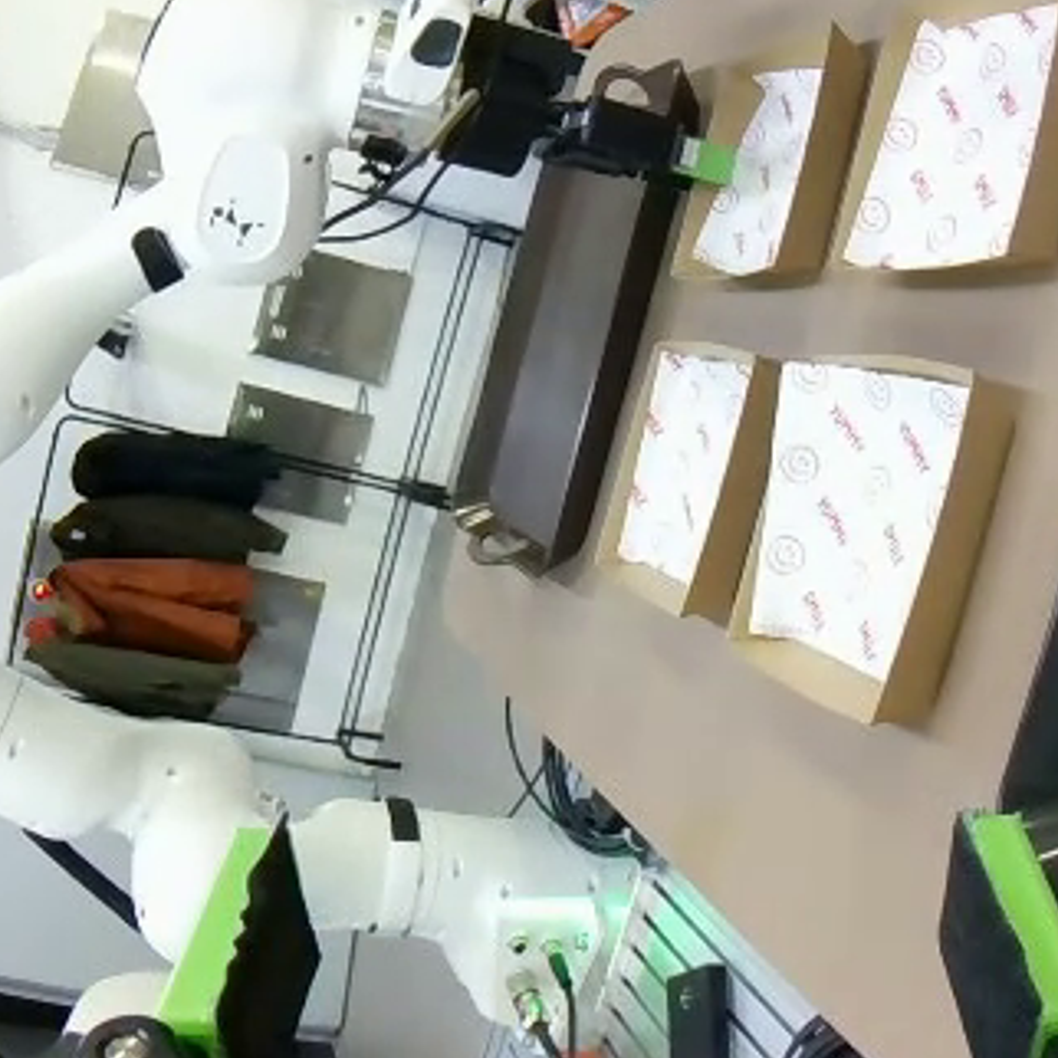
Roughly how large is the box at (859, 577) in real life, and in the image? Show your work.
True size ≈ 15.5 cm
Edge pixels: (832, 709), (905, 358)
Size in pixels = √((905 − 832)² + (709 − 358)²) = 359 px
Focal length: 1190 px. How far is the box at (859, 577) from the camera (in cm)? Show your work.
Distance from the camera = focal length × true size ÷ size in pixels = 1190 × 15.5 ÷ 359 = 51.4 cm
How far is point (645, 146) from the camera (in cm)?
68.5
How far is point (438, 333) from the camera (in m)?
4.234
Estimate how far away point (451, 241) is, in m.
4.207
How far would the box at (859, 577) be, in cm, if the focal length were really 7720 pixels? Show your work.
Distance from the camera = focal length × true size ÷ size in pixels = 7720 × 15.5 ÷ 359 = 333.3 cm
